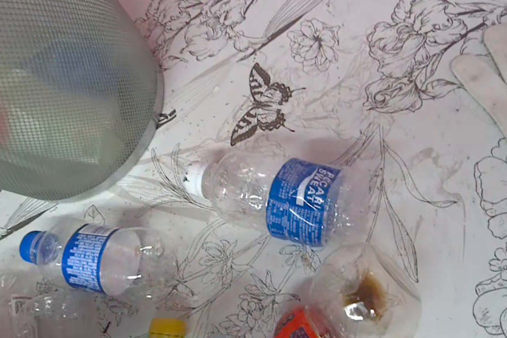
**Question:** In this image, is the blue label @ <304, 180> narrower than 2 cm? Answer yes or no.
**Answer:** no

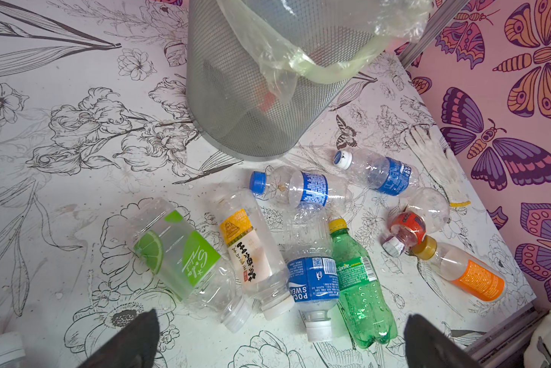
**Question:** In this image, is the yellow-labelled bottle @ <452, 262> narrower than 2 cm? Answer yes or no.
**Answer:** no

